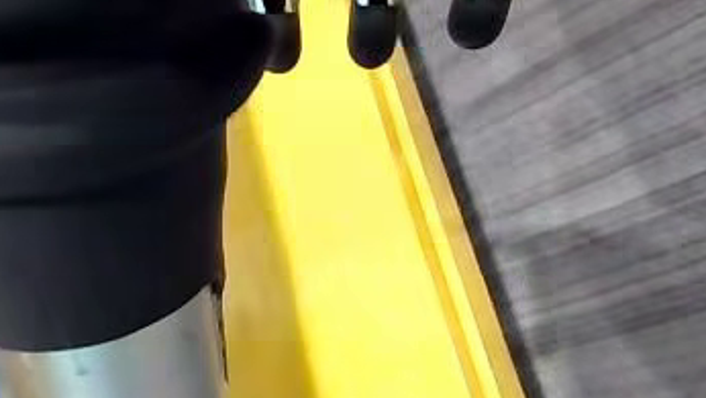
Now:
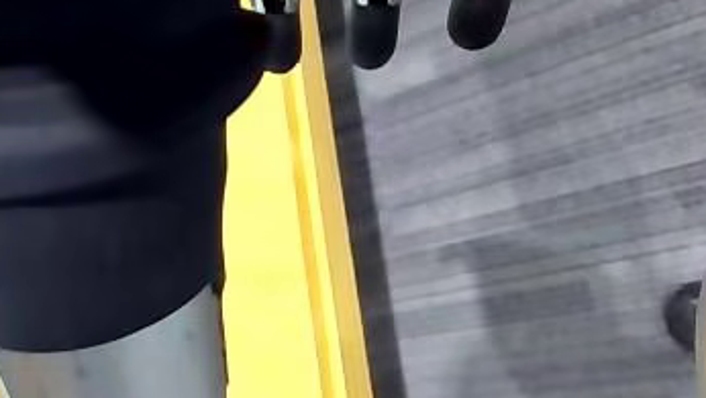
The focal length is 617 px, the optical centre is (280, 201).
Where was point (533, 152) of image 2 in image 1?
[654, 131]
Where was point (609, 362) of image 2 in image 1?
out of view
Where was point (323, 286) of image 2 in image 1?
[460, 312]
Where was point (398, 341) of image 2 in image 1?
[533, 359]
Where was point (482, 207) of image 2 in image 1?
[603, 199]
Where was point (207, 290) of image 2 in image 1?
on the gripper
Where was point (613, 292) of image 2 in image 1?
out of view
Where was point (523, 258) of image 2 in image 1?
[663, 248]
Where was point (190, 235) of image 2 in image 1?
on the gripper
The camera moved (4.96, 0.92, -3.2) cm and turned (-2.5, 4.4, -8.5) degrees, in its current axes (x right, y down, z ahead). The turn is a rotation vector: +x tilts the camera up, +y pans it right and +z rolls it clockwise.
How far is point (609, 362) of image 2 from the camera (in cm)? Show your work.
In image 1: out of view, so can't triangulate
Estimated depth ≈ 56.0 cm
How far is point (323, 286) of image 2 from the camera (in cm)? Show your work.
In image 1: (460, 312)
Lens distortion: small
With the camera's turn undone = (460, 312) rotated by (2.5, -4.4, 8.5) degrees = (393, 304)
Disparity in x = 393 - 323 = 70 px
Pixels from centre = 393 - 280 = 113 px
Depth = (focal length * move right - pixels from centre * move ahead) / disparity = (617 * 4.96 - 113 * (-3.2)) / 70 = (3060.32 - (-361.6)) / 70 = 3421.92 / 70 = 48.9 cm
